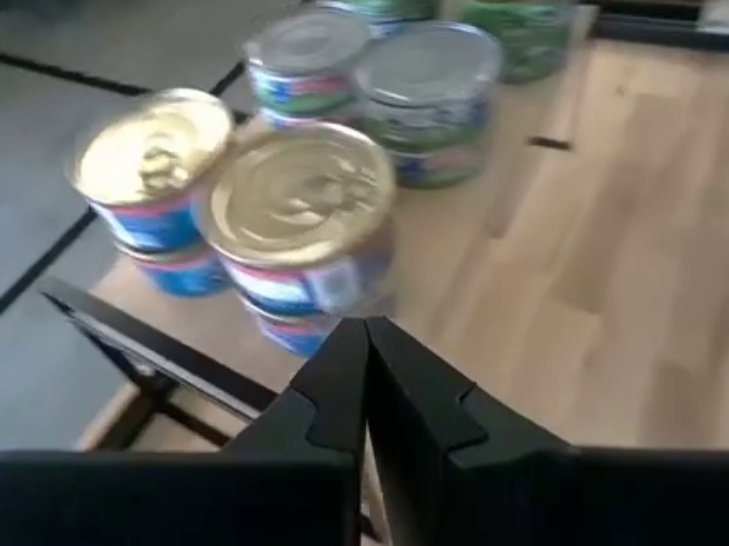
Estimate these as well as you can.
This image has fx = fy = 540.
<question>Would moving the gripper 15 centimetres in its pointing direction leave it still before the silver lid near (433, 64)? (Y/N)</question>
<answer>Y</answer>
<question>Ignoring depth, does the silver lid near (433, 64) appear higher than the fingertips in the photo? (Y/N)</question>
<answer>Y</answer>
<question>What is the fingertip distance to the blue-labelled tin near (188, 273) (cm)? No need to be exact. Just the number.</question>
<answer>20</answer>
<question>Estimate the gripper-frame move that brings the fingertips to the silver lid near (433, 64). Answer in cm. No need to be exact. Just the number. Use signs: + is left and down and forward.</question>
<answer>(-5, -5, 23)</answer>
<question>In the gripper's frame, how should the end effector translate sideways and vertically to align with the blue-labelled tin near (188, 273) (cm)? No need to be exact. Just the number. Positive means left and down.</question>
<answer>(8, 6)</answer>
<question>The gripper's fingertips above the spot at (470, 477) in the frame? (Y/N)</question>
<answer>Y</answer>
